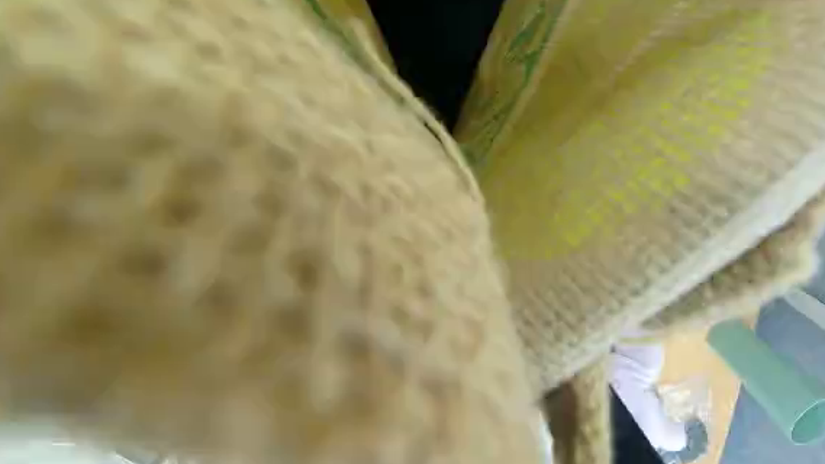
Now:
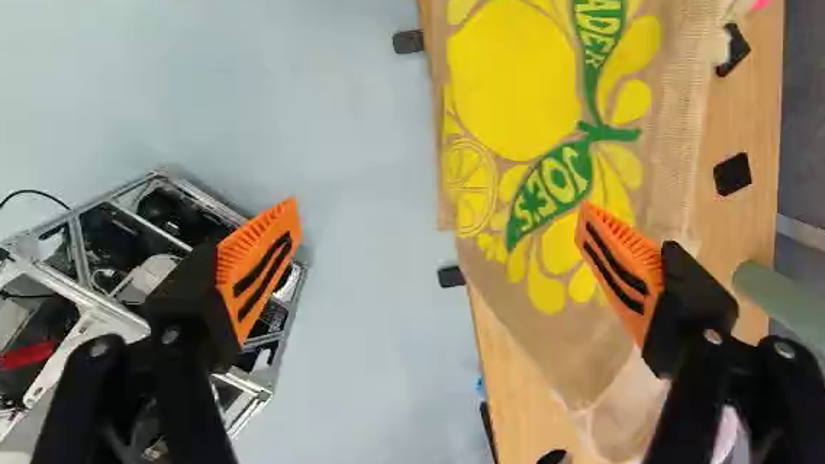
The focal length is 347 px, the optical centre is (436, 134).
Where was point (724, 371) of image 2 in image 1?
on the gripper
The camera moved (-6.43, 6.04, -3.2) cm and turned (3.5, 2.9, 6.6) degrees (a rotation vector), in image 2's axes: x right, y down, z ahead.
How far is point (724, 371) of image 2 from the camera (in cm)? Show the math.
In image 1: it moves with the camera, so can't triangulate
Depth: about 6.8 cm
